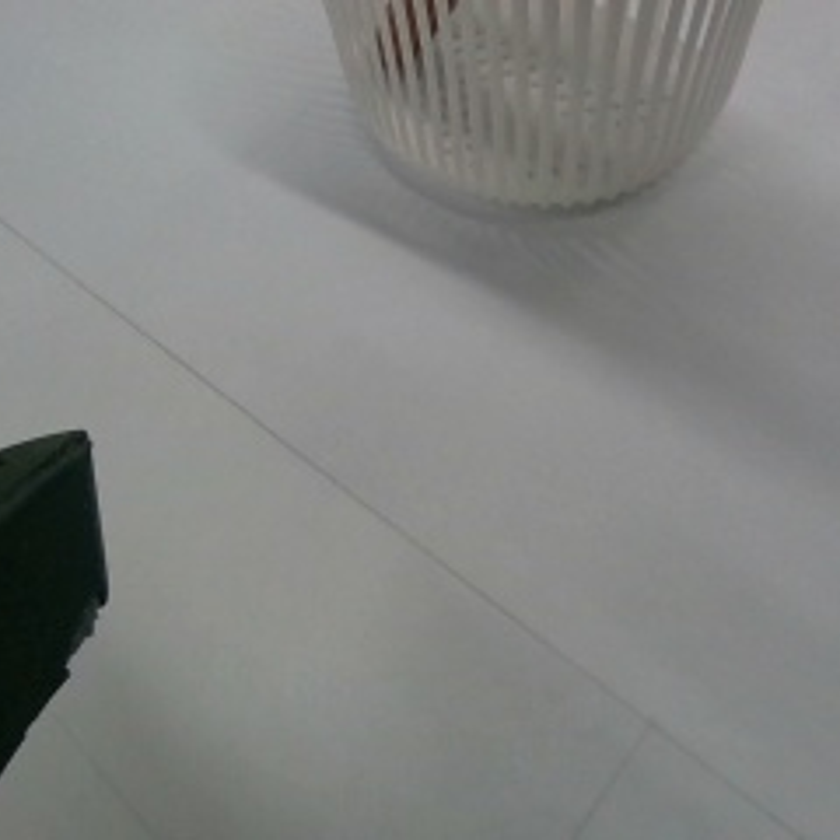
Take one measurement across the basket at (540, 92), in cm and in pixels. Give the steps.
Real span ≈ 11.3 cm
Edges: (355, 105), (722, 105)
Span in pixels = 722 - 355 = 367 px
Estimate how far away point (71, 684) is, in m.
0.195
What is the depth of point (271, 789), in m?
0.177
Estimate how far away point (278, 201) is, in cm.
26.1
